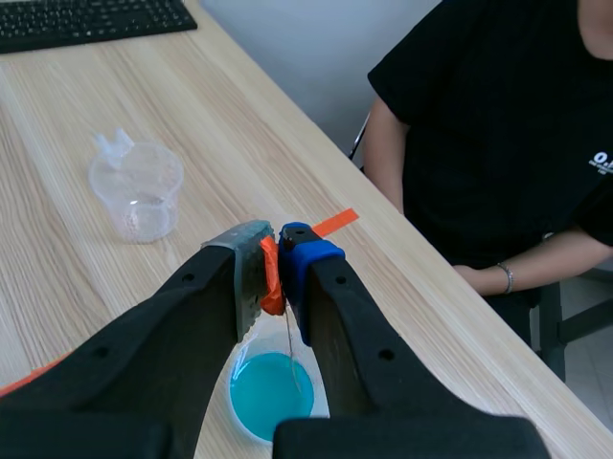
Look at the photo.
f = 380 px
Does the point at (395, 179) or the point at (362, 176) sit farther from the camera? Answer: point at (395, 179)
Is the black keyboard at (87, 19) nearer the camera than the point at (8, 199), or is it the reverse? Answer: point at (8, 199)
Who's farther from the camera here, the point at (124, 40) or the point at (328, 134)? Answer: point at (328, 134)
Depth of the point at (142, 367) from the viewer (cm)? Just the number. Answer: 6.5
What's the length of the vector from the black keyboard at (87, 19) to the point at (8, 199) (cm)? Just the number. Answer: 38.1
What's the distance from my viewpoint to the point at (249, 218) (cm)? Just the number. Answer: 49.7
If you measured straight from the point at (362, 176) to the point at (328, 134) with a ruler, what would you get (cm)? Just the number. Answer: 52.1
